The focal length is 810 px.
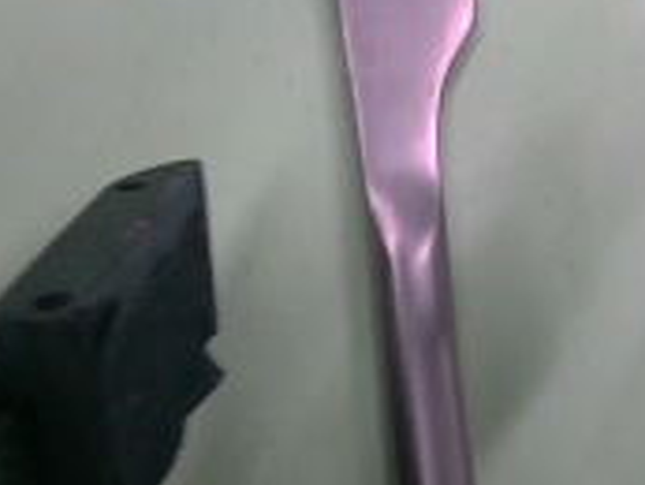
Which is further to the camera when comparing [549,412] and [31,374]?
[549,412]

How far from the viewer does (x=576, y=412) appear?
126mm

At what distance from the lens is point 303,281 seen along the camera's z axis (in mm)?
121

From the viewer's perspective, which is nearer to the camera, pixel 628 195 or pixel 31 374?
pixel 31 374

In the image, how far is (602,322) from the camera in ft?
0.418

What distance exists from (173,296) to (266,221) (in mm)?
35

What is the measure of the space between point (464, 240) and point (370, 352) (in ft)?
0.074

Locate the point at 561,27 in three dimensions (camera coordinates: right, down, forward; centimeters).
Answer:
(3.9, -3.5, 12.8)

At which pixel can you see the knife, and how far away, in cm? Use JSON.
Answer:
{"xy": [415, 225], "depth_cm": 12.3}

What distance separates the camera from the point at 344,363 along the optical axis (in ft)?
0.398

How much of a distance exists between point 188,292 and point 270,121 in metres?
0.038

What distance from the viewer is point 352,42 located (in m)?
0.124

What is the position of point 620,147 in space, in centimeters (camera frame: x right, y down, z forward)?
(4.9, -1.6, 12.9)

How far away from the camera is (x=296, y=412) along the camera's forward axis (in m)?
0.120

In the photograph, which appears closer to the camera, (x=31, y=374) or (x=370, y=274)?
(x=31, y=374)

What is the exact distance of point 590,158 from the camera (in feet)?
0.421

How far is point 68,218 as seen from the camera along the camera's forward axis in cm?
11.7
